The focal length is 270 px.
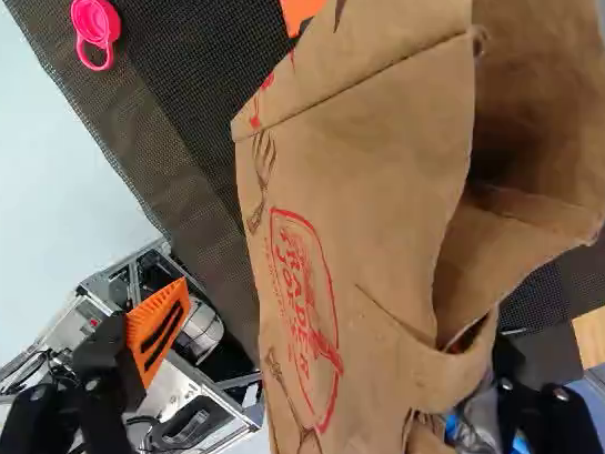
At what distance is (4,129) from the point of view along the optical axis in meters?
0.997

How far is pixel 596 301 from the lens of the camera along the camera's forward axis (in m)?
0.401

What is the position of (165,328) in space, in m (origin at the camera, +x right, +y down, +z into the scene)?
(-0.075, 0.055, 0.142)

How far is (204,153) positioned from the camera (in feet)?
1.223

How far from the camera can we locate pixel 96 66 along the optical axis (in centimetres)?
33.8

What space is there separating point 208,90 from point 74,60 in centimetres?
19.0

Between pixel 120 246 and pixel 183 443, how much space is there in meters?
0.803

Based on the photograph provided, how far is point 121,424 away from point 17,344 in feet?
6.535

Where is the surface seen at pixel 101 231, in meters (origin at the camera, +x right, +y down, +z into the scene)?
(-0.860, 0.019, 1.108)

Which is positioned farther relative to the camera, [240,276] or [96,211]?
[96,211]

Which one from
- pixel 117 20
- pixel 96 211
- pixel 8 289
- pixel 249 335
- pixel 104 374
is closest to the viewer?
pixel 104 374

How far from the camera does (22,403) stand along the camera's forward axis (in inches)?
3.59

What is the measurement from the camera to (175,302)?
0.155 meters

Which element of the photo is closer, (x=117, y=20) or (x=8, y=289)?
(x=117, y=20)

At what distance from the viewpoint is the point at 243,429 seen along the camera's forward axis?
681 mm

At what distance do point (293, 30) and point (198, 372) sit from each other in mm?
705

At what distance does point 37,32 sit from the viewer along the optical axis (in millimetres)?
339

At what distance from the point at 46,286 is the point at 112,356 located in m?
1.601

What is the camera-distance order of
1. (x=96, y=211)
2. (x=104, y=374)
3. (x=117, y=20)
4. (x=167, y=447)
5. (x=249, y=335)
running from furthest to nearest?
(x=96, y=211), (x=167, y=447), (x=249, y=335), (x=117, y=20), (x=104, y=374)

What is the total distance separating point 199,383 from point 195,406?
13.4 centimetres

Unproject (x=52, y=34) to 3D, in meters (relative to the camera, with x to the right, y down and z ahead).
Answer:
(-0.335, -0.258, 0.339)

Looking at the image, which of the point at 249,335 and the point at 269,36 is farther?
the point at 249,335

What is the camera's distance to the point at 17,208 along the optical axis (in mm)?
1095
